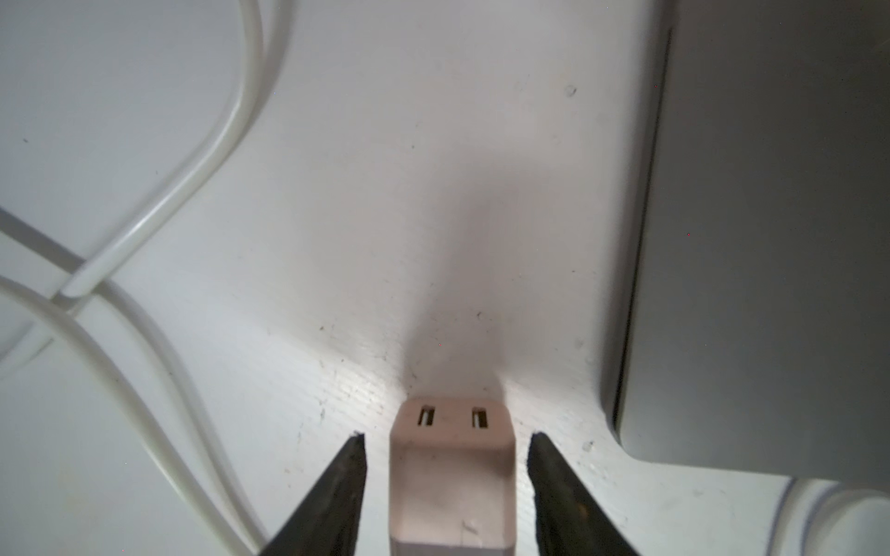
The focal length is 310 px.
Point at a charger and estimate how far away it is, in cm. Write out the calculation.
Position in the image: (452, 439)
Endpoints: (390, 476), (515, 476)
Size in the image = 515 - 390 = 125 px
Physical size ≈ 3.9 cm
Distance from the camera = focal length · physical size / size in the image = 310 · 3.9 / 125 = 9.7 cm
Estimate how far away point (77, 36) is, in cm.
11.0
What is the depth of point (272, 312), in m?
0.118
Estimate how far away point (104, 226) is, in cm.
11.8
